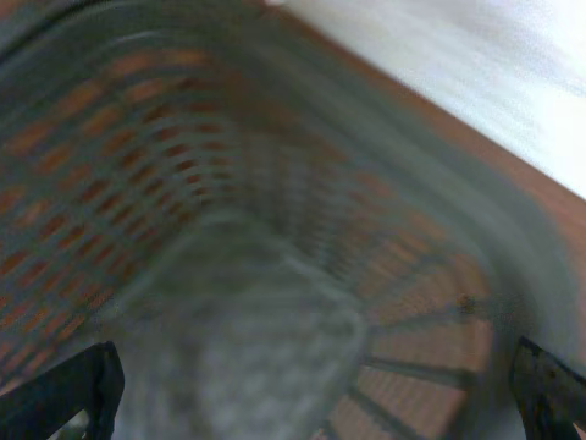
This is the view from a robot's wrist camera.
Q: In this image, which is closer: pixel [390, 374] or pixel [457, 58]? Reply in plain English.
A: Should be pixel [390, 374].
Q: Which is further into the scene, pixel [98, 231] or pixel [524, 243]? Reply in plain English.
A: Pixel [98, 231] is deeper.
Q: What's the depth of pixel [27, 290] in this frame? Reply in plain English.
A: About 304 millimeters.
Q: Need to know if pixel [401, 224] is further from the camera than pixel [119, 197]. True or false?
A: false
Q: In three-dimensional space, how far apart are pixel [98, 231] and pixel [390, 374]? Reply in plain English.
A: Somewhere around 250 millimeters.
